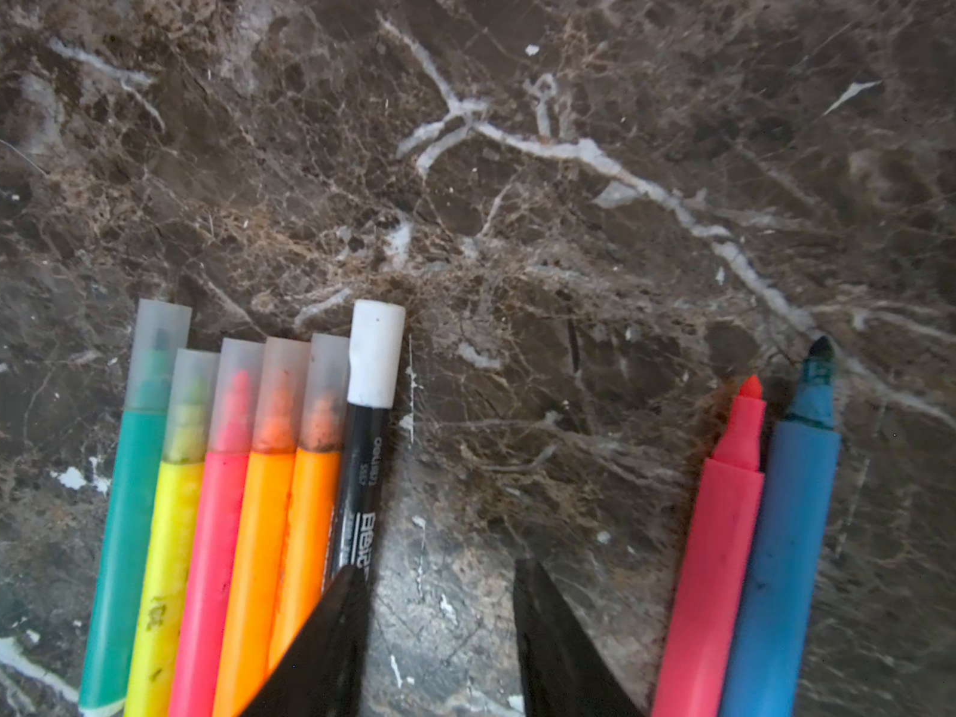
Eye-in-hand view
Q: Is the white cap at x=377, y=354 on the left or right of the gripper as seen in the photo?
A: The answer is left.
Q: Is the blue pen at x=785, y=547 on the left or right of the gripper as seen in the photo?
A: The answer is right.
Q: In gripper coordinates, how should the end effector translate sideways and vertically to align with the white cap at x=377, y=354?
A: Move the gripper 2.1 cm left and 3.1 cm up.
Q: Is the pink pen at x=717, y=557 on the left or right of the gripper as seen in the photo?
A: The answer is right.
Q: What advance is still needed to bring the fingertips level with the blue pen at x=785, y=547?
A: 1.9 cm along the approach axis.
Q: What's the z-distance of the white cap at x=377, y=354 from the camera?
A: Roughly 12.7 cm from the viewpoint.
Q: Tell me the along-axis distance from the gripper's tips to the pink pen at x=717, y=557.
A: It's 1.8 cm.
